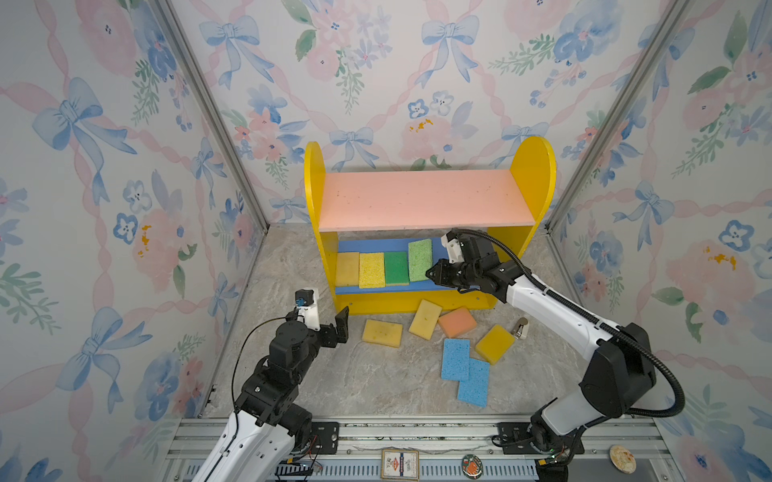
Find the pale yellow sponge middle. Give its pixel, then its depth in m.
(347, 262), 0.909 m
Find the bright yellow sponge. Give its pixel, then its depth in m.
(372, 272), 0.892 m
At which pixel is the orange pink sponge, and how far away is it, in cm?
(456, 322), 94.5 cm
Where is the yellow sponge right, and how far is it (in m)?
(494, 346), 0.906 m
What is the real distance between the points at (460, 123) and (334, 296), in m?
0.663
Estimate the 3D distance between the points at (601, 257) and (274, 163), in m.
1.145
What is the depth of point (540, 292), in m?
0.547
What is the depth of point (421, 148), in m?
1.010
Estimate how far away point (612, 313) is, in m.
0.931
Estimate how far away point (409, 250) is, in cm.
88.3
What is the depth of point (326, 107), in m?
0.909
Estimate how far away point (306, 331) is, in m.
0.551
